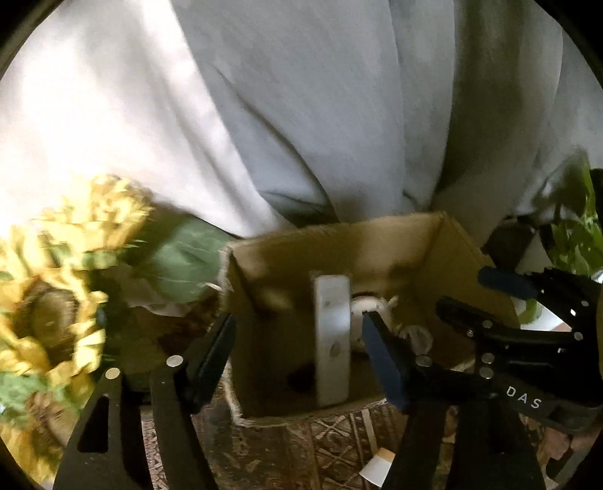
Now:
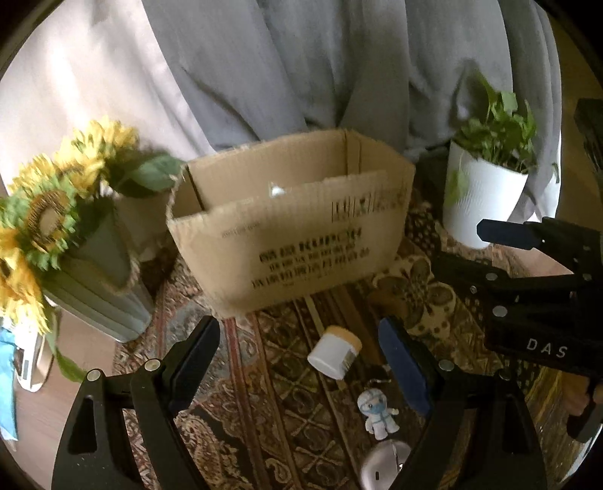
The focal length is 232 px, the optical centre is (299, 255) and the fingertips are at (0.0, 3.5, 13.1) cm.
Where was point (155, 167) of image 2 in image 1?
[182, 254]
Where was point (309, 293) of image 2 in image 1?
[367, 405]
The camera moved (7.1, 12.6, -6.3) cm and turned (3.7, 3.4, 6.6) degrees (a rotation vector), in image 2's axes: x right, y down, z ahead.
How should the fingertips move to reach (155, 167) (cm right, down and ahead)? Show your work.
Same point in image 1: (182, 254)
Lens distortion: too large to triangulate
Depth by eye ≈ 22.2 cm
Right of the camera ≈ -17.1 cm
Down from the camera ≈ -10.5 cm
From the fingertips = (right, down, depth) − fingertips = (-17.1, -10.5, 22.2) − (0.0, 3.5, 13.1) = (-17.1, -14.0, 9.1) cm
Between the fingers? no
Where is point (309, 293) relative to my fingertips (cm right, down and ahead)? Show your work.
Same point in image 1: (367, 405)
Lens distortion: too large to triangulate
Depth by eye ≈ 26.9 cm
Right of the camera = (x − centre x) × depth ÷ focal length = (309 − 299) × 26.9 ÷ 232 = 1.2 cm
Down from the camera = (y − centre y) × depth ÷ focal length = (293 − 255) × 26.9 ÷ 232 = 4.4 cm
From the fingertips = (right, down, depth) − fingertips = (1.2, 4.4, 26.9) − (0.0, 3.5, 13.1) = (1.2, 0.9, 13.8) cm
Between the fingers? no
